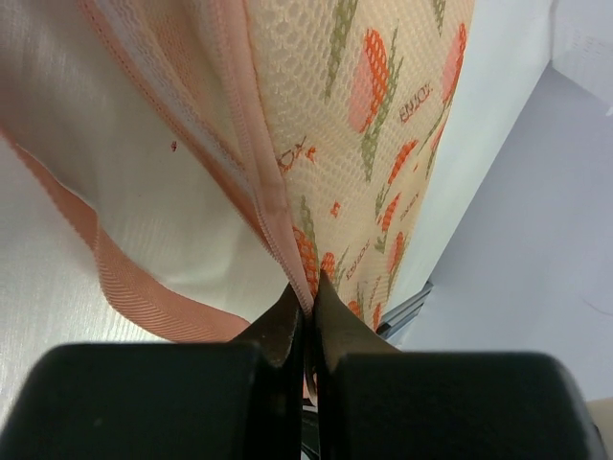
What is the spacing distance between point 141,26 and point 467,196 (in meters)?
0.551

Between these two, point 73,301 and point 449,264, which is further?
point 449,264

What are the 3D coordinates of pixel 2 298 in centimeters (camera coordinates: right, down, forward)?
(-9.1, 2.0, 10.9)

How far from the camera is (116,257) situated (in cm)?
13.2

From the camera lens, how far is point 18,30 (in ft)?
0.271

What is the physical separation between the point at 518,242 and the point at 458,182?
0.247 metres

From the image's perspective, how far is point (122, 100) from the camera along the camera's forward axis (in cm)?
10.7

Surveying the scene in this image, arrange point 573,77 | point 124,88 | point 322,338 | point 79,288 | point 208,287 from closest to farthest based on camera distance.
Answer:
point 322,338, point 124,88, point 79,288, point 208,287, point 573,77

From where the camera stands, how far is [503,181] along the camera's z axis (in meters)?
0.632

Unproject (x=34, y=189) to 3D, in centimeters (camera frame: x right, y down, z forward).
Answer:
(-7.6, -1.2, 10.1)

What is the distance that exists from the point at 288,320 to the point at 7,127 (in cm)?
8.3

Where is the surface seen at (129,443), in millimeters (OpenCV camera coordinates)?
(-15, 17, 30)

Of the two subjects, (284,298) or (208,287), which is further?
(208,287)

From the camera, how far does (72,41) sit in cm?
9.1

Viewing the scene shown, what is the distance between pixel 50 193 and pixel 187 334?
0.090 meters

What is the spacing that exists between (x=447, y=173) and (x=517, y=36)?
0.145 metres

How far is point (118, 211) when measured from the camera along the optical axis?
0.406 ft

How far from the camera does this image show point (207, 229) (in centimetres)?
16.2

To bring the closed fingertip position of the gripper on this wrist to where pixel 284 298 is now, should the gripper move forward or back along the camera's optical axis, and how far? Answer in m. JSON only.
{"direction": "back", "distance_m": 0.037}

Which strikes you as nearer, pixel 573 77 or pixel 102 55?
pixel 102 55

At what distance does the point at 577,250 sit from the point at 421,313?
29.1 centimetres

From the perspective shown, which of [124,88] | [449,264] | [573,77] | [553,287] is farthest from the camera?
[449,264]

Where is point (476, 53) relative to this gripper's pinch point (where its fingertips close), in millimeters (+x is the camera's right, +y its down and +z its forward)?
(133, -161, 148)

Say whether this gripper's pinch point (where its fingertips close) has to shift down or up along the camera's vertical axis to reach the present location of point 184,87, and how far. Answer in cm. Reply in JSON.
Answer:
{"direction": "up", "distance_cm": 5.6}

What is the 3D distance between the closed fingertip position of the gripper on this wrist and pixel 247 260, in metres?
0.058

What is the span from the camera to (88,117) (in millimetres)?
102

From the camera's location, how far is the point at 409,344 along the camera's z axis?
2.541ft
